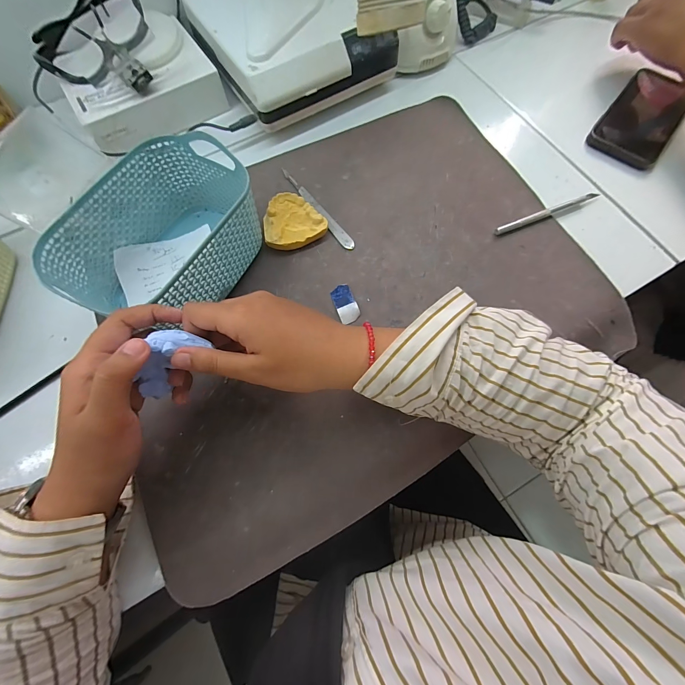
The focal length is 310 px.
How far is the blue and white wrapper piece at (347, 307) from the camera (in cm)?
30.8
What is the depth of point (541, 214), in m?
0.337
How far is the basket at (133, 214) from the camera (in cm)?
28.4
